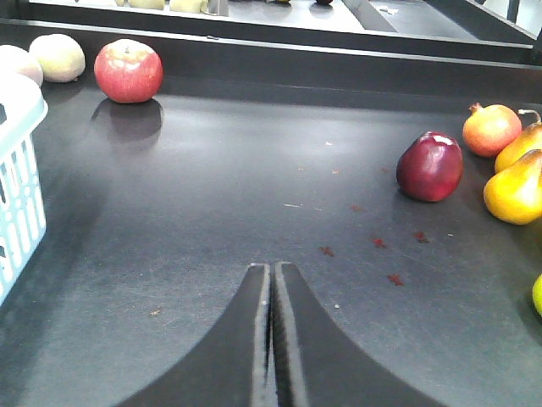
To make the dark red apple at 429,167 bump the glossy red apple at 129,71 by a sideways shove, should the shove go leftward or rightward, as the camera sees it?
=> leftward
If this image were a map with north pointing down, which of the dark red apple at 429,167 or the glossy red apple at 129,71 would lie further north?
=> the dark red apple
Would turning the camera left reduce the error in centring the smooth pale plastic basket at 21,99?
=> yes
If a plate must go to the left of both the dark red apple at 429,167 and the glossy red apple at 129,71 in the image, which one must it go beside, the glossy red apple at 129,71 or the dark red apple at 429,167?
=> the glossy red apple
